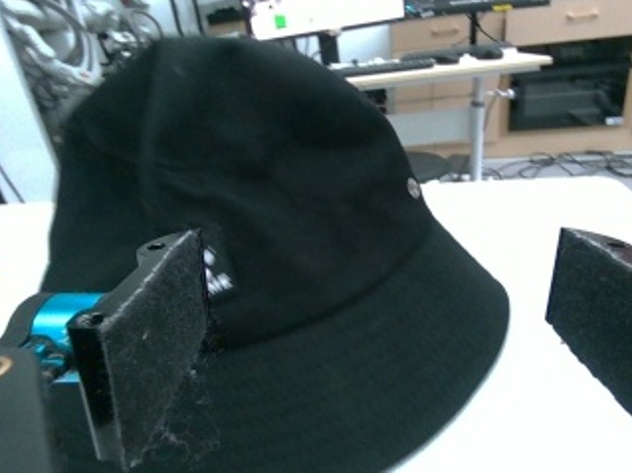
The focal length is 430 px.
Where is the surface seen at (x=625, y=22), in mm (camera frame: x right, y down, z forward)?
(1567, -1086, 2102)

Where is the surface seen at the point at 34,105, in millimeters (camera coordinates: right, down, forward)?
(-1491, -695, 2327)

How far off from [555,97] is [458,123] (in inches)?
34.56

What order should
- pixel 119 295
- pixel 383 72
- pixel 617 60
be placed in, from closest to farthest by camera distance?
pixel 119 295, pixel 383 72, pixel 617 60

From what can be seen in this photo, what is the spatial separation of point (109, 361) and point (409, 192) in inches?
7.10

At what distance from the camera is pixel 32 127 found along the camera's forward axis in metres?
2.310

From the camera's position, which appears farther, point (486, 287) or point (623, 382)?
point (486, 287)

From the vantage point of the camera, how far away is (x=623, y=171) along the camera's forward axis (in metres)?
2.117

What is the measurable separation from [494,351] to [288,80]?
164mm

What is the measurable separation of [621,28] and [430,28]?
952mm

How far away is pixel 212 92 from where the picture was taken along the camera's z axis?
0.620 feet

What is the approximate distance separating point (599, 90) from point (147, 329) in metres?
2.889

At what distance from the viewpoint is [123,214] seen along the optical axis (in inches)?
8.58

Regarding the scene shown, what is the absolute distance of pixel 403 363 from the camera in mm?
193

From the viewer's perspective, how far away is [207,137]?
0.190 metres

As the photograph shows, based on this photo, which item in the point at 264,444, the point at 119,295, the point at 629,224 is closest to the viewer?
the point at 119,295

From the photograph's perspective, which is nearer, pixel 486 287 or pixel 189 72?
pixel 189 72

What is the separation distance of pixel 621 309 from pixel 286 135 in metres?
0.162

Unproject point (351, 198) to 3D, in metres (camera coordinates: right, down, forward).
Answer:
(0.018, -0.019, 0.213)

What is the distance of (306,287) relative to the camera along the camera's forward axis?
0.198 meters

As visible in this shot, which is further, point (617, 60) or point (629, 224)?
point (617, 60)

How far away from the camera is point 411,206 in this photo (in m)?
0.221

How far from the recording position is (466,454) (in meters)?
0.179
